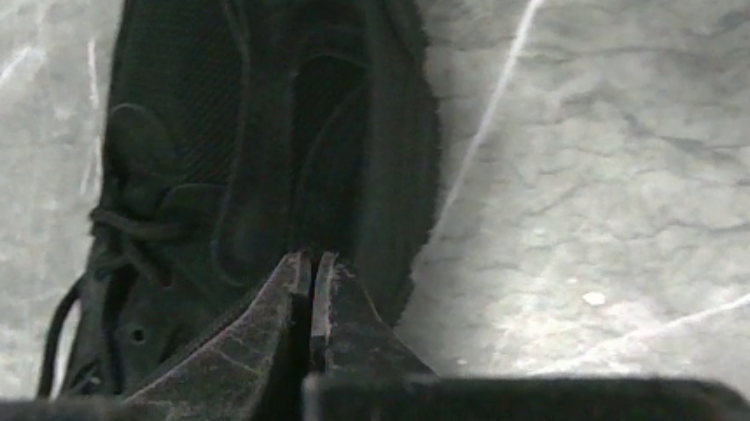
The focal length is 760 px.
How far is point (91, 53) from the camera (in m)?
0.312
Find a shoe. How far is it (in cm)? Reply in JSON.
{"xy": [273, 128], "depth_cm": 18.4}
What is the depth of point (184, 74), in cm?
18.5
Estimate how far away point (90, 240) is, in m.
0.334
